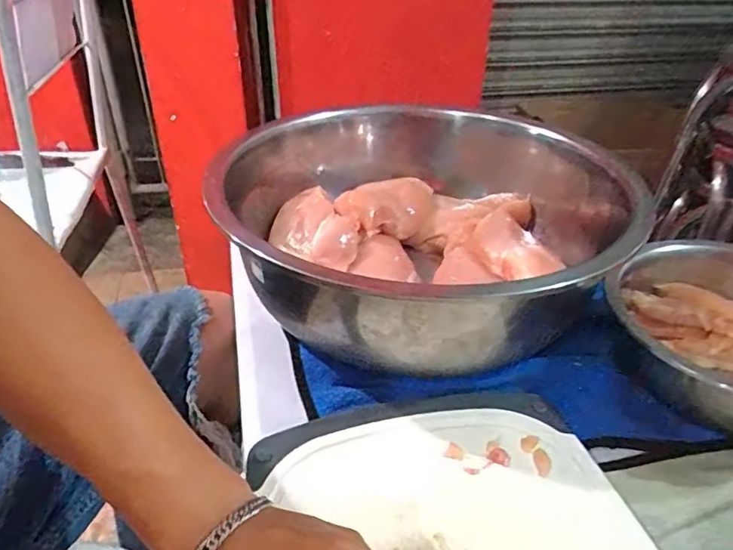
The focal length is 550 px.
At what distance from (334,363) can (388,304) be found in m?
0.104

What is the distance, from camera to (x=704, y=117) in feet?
2.524

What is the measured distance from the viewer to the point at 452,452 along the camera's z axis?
375mm

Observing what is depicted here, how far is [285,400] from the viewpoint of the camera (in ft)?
1.385

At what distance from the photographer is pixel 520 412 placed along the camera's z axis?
1.335ft

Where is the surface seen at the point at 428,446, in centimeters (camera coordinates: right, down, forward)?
(4.3, 11.9, 38.0)

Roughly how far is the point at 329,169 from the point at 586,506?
1.396 feet

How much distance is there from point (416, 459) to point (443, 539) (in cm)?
5.8

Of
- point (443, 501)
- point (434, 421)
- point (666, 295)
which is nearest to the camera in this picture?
point (443, 501)

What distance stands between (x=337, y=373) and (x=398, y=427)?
0.069 meters

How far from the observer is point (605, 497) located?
34.9 centimetres

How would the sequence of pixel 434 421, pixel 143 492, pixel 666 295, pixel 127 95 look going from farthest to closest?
pixel 127 95, pixel 666 295, pixel 434 421, pixel 143 492

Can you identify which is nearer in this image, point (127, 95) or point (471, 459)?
point (471, 459)

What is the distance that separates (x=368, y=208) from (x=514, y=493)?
0.301 metres

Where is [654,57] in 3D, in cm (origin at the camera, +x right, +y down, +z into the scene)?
(16.8, -12.7, 31.8)

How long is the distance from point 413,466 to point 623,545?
0.131 m

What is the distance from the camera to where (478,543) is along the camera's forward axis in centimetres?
32.2

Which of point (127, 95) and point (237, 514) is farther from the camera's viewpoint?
point (127, 95)

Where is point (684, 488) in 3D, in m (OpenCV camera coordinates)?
(0.210, 0.141, 0.362)

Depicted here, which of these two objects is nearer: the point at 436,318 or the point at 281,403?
the point at 436,318

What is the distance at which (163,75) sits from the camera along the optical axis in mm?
848

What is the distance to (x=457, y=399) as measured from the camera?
1.372ft

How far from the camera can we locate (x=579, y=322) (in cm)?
42.0
